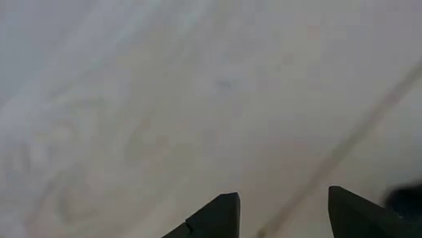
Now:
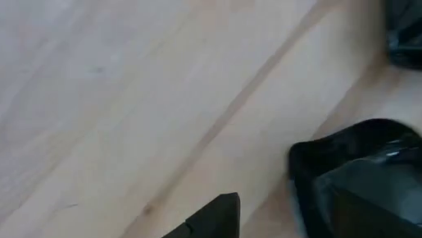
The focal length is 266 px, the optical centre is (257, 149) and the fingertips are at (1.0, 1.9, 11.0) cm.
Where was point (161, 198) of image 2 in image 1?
[274, 226]
